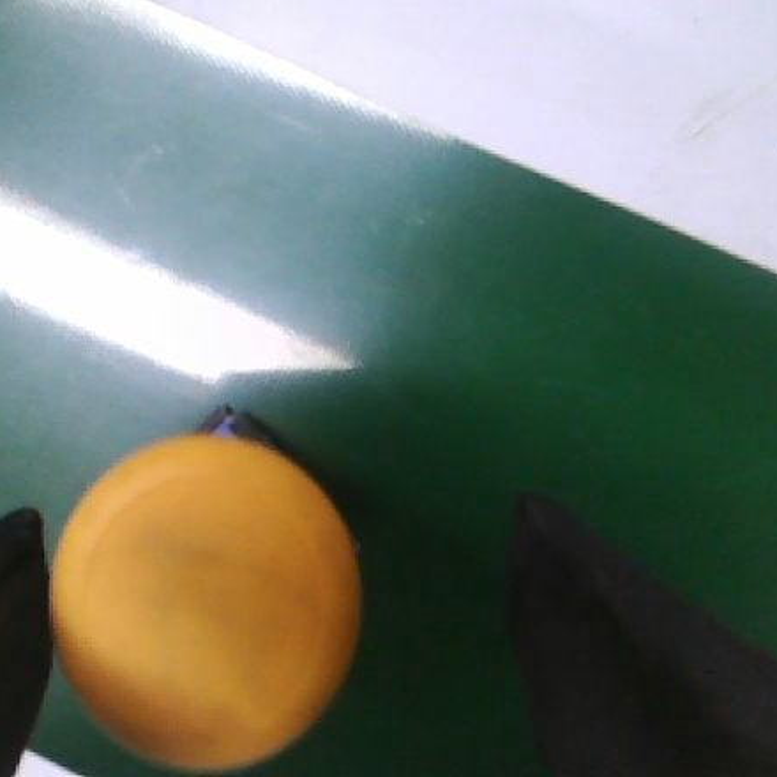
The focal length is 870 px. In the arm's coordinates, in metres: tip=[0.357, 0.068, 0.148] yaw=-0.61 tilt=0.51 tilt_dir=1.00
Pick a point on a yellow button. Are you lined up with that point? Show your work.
Yellow button: pixel (205, 583)
Where the gripper would land: (296, 571)
Error right in the picture: about -0.009 m
Error up in the picture: about 0.002 m
Picture right, in the arm's axes = (cos(yaw), sin(yaw)) = (cos(-0.61), sin(-0.61)) = (0.820, -0.573)
Picture up, in the arm's axes = (-sin(yaw), cos(yaw)) = (0.573, 0.820)
Move = error right * picture right + error up * picture up = -0.009 * (0.820, -0.573) + 0.002 * (0.573, 0.820) = (-0.006, 0.007) m
New position = tip + move = (0.357, 0.068) + (-0.006, 0.007) = (0.351, 0.075) m
Length of the move = sqrt((-0.006)^2 + 0.007^2) = 0.009 m
Lined up (within 0.02 m)? 0.009 < 0.02, so yes
